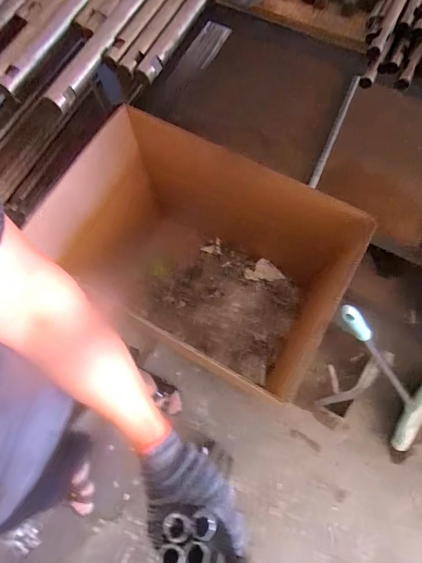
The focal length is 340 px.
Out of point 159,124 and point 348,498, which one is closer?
point 159,124

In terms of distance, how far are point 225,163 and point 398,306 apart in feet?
2.507

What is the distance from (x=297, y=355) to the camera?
106.8 cm

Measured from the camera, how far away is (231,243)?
116.4 centimetres

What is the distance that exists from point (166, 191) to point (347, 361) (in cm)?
80.9

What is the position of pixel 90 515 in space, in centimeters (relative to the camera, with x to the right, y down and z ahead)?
(-37.3, 72.5, 107.0)

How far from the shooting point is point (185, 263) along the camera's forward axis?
1199 millimetres

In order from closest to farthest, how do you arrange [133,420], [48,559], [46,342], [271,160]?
[46,342], [133,420], [271,160], [48,559]

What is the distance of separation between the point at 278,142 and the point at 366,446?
0.954 metres

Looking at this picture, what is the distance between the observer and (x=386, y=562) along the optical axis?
101.7 cm

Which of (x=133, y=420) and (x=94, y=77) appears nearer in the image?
(x=133, y=420)

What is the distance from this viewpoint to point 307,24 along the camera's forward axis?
464 mm

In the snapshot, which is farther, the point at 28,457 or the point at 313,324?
the point at 313,324

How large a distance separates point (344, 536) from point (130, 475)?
2.220ft

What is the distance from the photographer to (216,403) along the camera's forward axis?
3.768 ft

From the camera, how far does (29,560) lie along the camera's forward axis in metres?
1.045

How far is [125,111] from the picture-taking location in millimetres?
796

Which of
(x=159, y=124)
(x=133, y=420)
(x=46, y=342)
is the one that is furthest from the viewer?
(x=159, y=124)

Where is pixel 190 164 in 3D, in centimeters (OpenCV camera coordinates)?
(-5.3, -30.0, 88.3)

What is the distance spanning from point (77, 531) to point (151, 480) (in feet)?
3.069

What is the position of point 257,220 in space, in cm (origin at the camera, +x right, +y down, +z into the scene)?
(13.3, -17.5, 99.8)

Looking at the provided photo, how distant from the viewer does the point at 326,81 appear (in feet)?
2.008

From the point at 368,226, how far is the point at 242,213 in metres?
0.366
